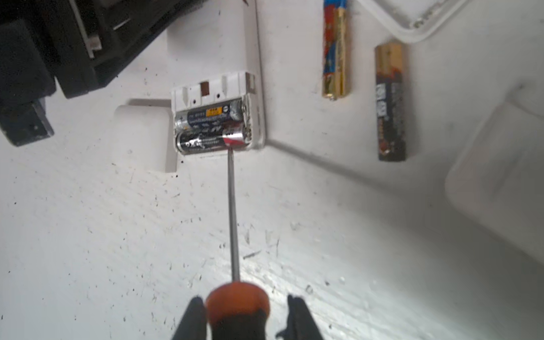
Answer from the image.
Distance of the spot at (424, 266) from camera < 300mm?
yes
Distance of the screwdriver at (238, 325) from camera < 44mm?
no
Distance of the spot at (229, 65) from camera < 300mm?
yes
Distance of the spot at (283, 34) from camera < 100mm?
no
Distance of the spot at (179, 310) from camera < 96mm?
no
